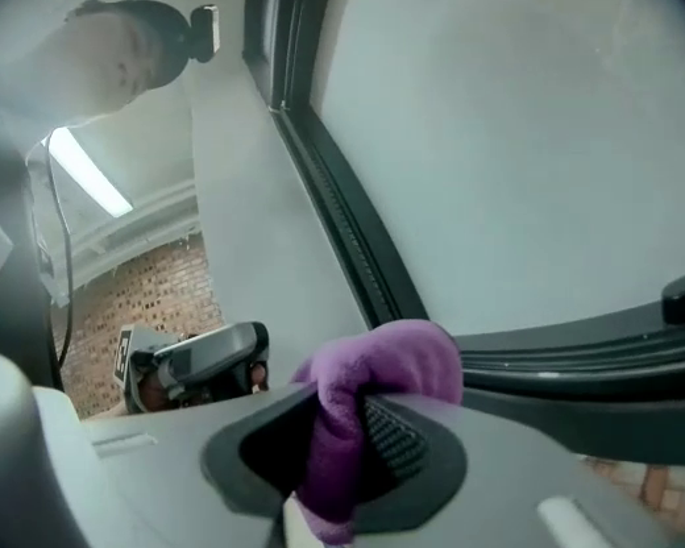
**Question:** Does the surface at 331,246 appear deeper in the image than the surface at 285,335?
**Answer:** yes

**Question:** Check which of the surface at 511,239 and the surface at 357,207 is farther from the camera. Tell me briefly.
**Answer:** Farther: the surface at 357,207

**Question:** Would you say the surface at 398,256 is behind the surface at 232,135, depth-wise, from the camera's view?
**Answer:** no

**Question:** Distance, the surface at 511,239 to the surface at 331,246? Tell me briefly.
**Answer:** roughly 0.363 meters

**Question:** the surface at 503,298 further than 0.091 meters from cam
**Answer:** yes

